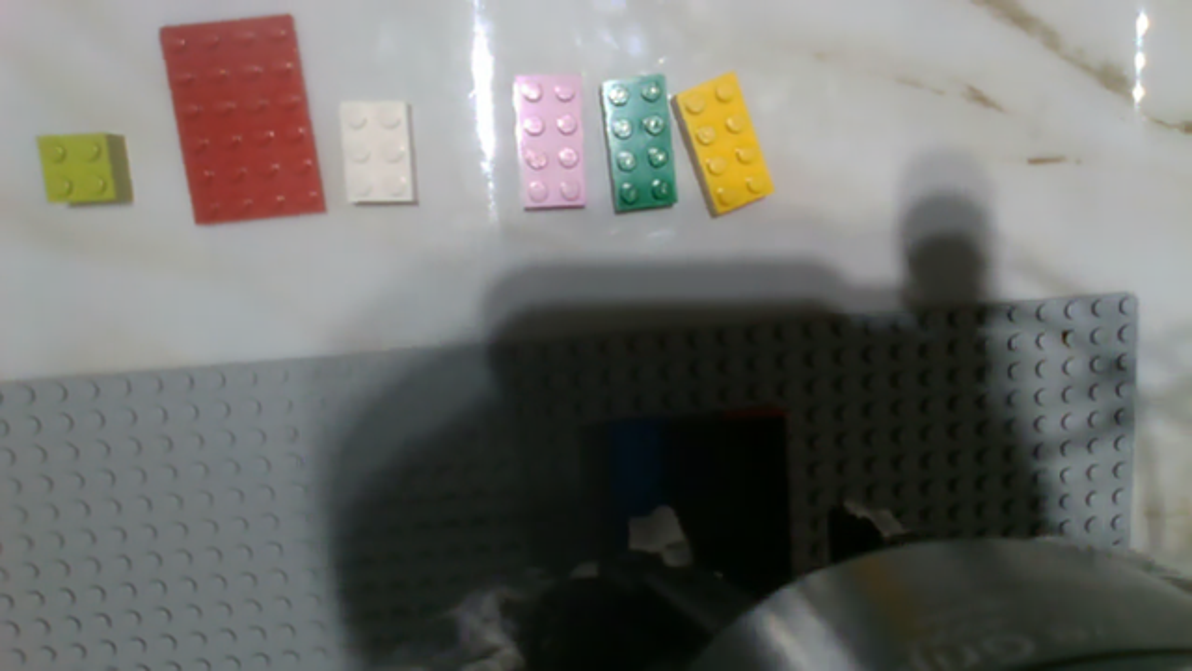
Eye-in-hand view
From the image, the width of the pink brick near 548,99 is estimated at 0.016m.
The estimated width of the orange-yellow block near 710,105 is 0.017m.
